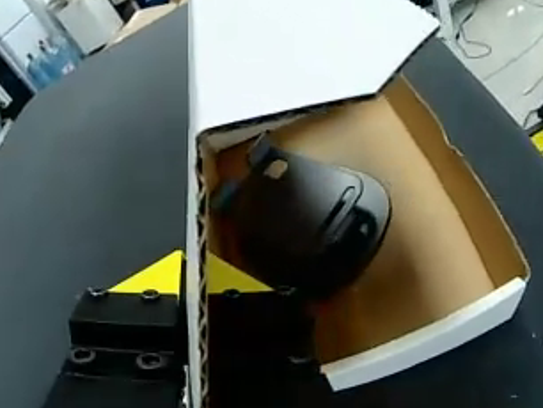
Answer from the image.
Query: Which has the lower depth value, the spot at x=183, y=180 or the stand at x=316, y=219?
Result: The stand at x=316, y=219.
